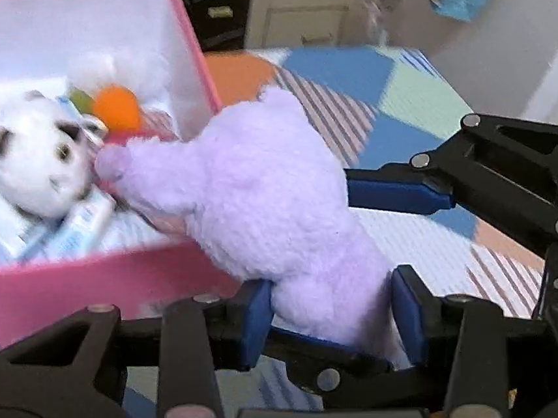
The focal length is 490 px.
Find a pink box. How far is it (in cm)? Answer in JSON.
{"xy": [10, 33], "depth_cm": 36.3}
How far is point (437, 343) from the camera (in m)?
0.102
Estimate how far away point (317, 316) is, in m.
0.138
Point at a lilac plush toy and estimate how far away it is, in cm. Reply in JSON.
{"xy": [257, 186], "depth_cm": 14.0}
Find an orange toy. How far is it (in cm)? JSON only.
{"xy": [115, 103], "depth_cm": 35.1}
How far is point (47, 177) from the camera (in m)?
0.256
